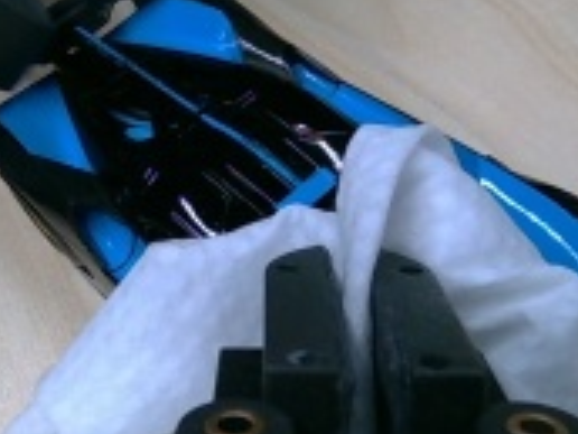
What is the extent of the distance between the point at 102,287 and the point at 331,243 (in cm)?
6.1

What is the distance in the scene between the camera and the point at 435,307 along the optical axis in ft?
0.264

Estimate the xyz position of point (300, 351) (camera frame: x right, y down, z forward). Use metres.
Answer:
(0.001, 0.013, 0.072)

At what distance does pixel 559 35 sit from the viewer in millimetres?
187

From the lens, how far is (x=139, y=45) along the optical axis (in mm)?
163

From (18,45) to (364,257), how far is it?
0.302ft

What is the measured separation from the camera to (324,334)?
0.075 meters

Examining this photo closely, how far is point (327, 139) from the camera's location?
13.7cm

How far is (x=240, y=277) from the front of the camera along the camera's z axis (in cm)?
9.5

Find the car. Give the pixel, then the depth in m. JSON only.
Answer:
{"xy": [179, 105], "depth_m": 0.150}

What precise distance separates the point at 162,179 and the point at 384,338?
0.242 feet

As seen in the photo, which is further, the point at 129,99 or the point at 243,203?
the point at 129,99

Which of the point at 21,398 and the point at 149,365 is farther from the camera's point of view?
the point at 21,398

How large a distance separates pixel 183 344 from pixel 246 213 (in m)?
0.038

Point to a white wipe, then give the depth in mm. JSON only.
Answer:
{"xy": [179, 341], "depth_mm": 91}

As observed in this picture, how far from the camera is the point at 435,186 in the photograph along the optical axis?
0.096m

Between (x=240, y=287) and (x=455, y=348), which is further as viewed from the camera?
(x=240, y=287)

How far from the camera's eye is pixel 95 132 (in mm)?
149

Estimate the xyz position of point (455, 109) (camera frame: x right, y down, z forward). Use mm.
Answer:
(39, -25, 176)
